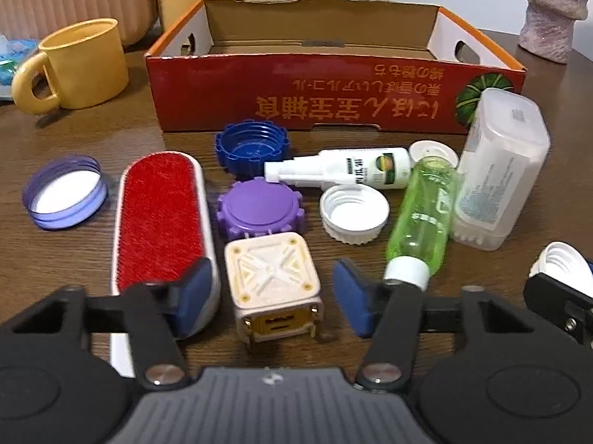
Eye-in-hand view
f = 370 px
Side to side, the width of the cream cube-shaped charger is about 39 mm.
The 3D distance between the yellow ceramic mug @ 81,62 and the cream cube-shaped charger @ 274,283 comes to 313 mm.
